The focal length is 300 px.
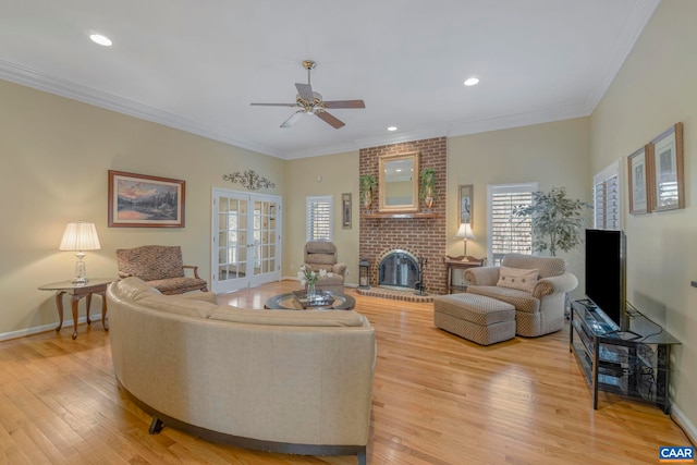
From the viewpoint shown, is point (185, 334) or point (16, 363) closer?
point (185, 334)

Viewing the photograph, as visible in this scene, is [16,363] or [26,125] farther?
[26,125]

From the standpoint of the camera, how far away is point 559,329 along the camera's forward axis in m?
3.88

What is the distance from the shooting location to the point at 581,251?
462cm

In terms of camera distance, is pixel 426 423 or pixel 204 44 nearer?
pixel 426 423

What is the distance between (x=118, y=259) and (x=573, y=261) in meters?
6.70

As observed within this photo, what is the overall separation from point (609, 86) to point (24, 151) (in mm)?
6996

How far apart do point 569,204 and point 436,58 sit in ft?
9.18

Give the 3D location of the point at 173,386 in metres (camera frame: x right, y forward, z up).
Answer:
(-1.04, 1.81, -0.91)

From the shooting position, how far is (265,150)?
6.91 metres

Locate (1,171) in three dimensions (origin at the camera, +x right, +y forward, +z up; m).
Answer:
(-3.90, 3.42, 0.69)

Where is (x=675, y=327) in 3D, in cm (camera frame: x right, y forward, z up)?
(233, 217, -67)

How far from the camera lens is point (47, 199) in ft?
12.3

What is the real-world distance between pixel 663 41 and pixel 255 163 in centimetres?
626

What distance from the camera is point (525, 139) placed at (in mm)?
4965

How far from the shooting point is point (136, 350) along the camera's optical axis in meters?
2.01

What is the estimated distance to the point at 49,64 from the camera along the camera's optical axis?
3.44 m

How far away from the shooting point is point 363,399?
62.6 inches

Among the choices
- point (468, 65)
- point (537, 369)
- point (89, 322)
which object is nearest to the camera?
point (537, 369)

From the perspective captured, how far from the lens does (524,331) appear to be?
362cm

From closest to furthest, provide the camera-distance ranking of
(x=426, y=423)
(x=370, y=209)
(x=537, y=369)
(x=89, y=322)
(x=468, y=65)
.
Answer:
(x=426, y=423) → (x=537, y=369) → (x=468, y=65) → (x=89, y=322) → (x=370, y=209)

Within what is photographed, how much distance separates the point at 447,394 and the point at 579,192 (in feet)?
13.2

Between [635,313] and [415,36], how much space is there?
322 centimetres
